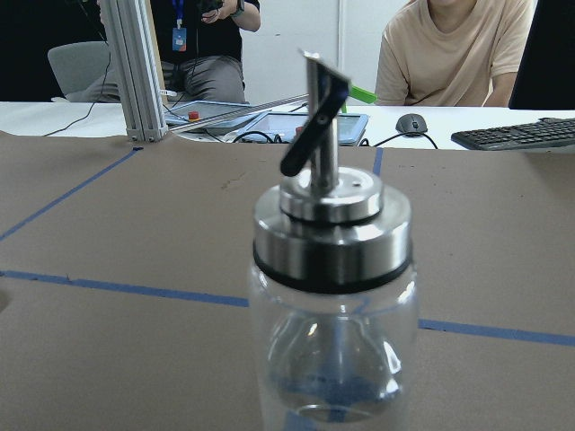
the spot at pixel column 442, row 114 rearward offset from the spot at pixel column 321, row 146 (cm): 106
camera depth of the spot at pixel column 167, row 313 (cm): 34
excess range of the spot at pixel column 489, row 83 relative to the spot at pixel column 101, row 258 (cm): 90
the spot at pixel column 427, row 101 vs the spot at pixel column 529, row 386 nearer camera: spot at pixel column 529, row 386
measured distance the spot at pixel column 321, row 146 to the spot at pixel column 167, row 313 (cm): 26
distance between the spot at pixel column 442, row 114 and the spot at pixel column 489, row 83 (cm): 28
